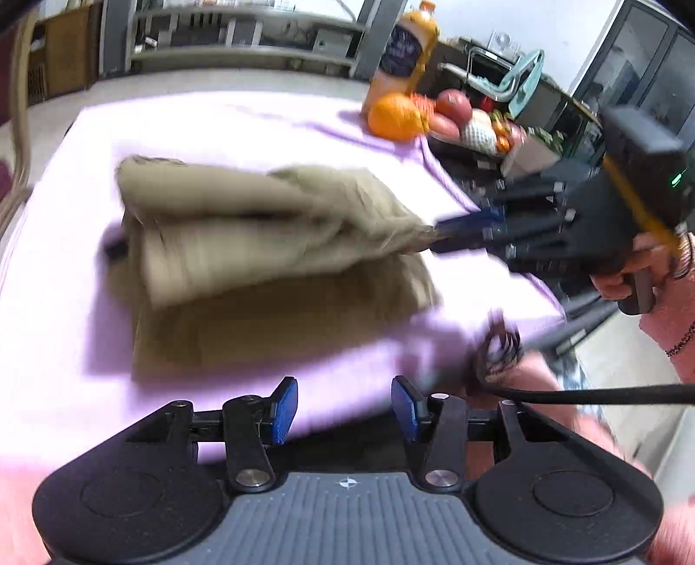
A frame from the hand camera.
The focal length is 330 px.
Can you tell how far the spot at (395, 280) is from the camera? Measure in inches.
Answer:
roughly 11.0 inches
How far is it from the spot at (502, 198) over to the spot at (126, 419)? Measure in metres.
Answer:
roughly 0.301 metres
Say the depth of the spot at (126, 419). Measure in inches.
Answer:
roughly 6.4 inches
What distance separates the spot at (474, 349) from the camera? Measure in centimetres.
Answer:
roughly 28.8 centimetres
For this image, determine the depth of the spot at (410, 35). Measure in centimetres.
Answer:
roughly 41.8 centimetres
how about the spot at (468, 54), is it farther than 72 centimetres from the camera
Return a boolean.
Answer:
true
